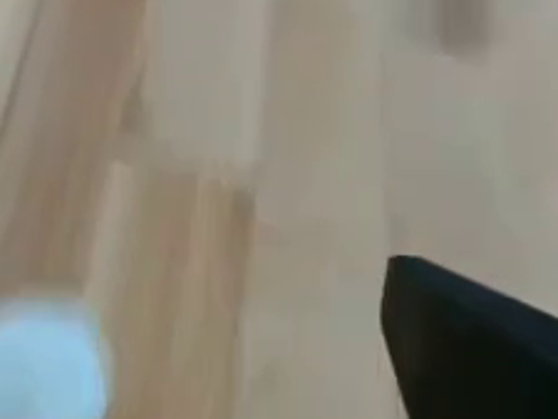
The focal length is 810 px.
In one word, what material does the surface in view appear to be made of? Wood
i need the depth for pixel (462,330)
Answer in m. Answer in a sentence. Relative to the camera, pixel (462,330) sits at a depth of 0.093 m.
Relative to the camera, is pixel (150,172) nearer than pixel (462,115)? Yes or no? Yes.
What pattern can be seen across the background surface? It has streaky grain in long strips of light and darker tan.
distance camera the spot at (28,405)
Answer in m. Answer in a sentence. By my estimate, the spot at (28,405) is 0.132 m from the camera.
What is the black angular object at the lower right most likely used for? It looks like part of the gripper, which is normally used for grasping and holding things.
